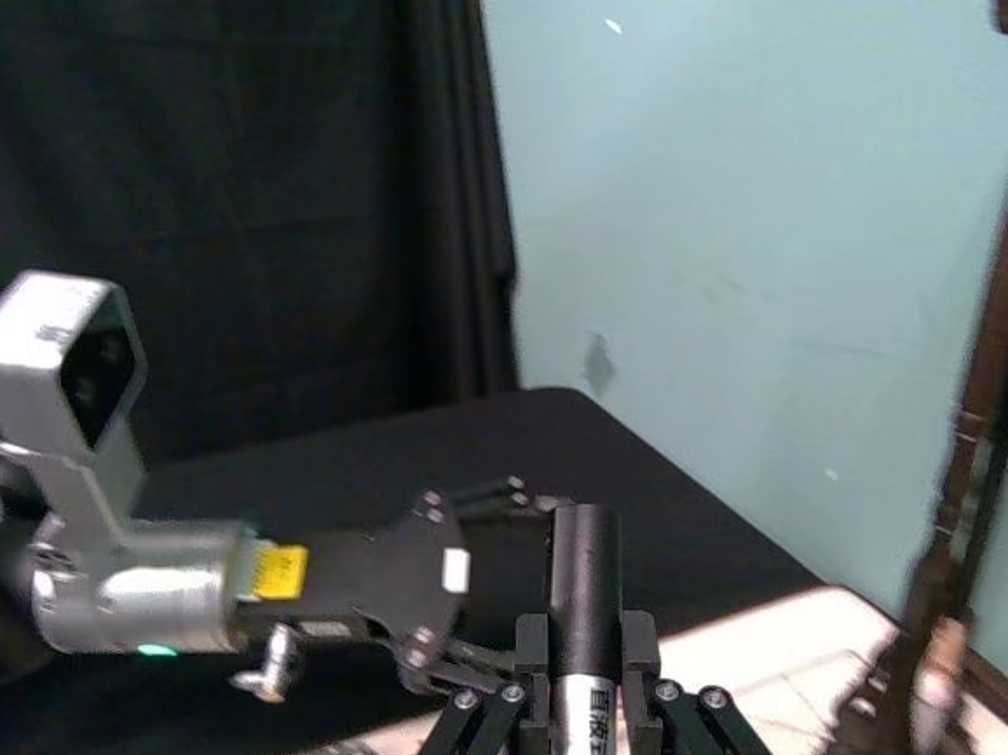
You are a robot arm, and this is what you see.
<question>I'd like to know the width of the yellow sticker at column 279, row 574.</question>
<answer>2.1 cm</answer>
